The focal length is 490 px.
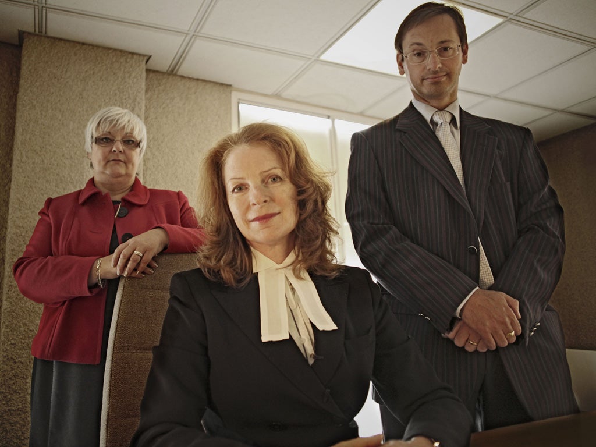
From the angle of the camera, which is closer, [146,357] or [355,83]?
[146,357]

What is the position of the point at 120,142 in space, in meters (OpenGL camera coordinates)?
(-0.66, 0.30, -1.82)

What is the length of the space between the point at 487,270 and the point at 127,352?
94 centimetres

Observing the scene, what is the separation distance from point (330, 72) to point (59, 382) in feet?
9.57

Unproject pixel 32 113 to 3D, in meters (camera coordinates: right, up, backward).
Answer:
(-1.64, 0.68, -3.01)

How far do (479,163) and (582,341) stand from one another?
192 inches

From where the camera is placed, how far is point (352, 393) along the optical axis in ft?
3.37

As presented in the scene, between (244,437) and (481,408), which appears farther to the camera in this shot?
(481,408)

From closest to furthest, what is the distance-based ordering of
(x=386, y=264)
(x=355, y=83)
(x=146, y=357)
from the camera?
(x=146, y=357), (x=386, y=264), (x=355, y=83)

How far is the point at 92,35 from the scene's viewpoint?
311 cm

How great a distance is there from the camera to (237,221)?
1.17m

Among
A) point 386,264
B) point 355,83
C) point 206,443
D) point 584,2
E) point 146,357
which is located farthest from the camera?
point 355,83

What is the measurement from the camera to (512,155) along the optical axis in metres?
1.45

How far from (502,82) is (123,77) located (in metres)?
2.95

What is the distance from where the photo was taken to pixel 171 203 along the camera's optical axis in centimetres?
179

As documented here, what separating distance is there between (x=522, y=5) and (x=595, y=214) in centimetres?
326

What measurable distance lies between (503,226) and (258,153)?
0.72 meters

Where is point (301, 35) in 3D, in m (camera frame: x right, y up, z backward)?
(0.02, 1.22, -3.16)

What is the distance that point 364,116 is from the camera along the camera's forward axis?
4.57m

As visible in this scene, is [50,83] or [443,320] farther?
[50,83]

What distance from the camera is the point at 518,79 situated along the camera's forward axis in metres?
3.97

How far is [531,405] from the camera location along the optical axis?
1.20 meters

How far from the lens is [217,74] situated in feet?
12.0
